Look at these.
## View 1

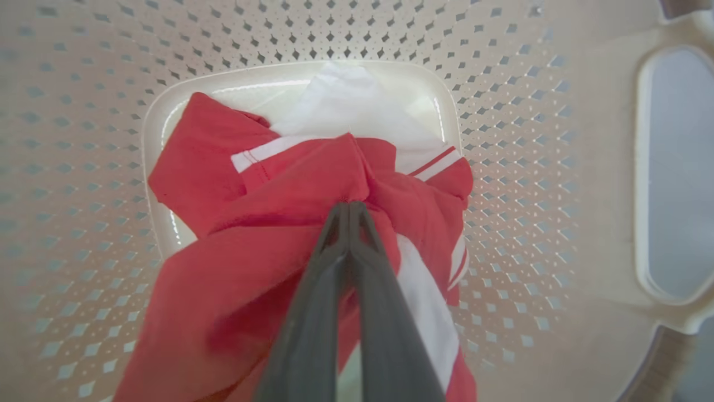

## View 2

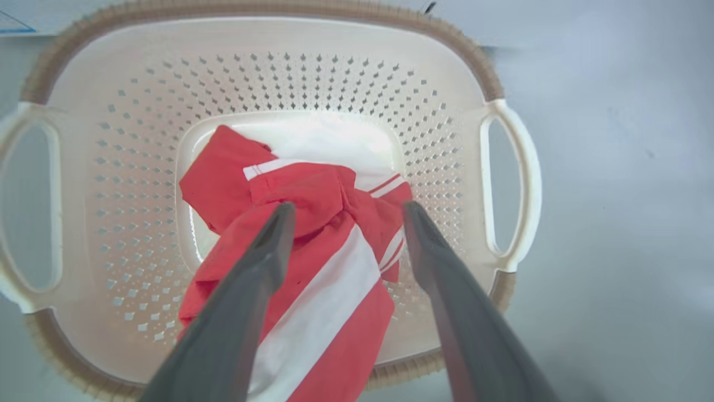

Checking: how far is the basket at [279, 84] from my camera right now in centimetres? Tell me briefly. The camera sees the basket at [279, 84] at a depth of 25.9cm.
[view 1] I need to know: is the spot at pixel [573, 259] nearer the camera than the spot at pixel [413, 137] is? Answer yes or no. Yes
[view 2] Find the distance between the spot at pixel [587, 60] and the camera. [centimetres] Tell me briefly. The spot at pixel [587, 60] lies at roughly 38.7cm from the camera.
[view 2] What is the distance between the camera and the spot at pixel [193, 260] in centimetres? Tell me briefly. From where the picture was taken, the spot at pixel [193, 260] is about 28.7cm away.
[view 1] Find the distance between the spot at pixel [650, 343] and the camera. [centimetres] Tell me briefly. The spot at pixel [650, 343] lies at roughly 10.7cm from the camera.
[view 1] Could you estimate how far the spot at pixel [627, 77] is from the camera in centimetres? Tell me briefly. Measured from the camera, the spot at pixel [627, 77] is 11.1cm away.
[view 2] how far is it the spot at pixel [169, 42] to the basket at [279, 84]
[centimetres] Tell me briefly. The estimated distance from the basket at [279, 84] to the spot at pixel [169, 42] is 9.2cm.
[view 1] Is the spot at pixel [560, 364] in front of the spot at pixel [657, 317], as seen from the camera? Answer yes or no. No
